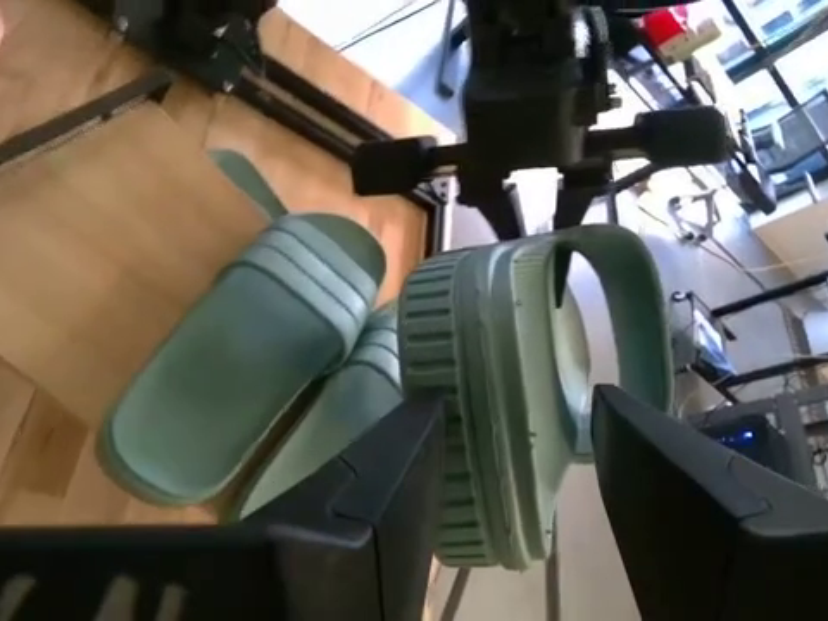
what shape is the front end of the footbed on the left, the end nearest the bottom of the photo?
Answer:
it's rounded.
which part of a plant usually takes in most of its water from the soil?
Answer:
the roots take in most of a plant's water.
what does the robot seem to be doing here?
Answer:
it seems to be picking up and moving footwear at a wooden table.
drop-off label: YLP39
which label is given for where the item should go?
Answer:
the item should go to YLP39.
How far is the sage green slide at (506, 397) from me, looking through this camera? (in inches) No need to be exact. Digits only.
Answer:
4
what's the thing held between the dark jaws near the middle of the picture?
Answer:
it's a slide sandal.
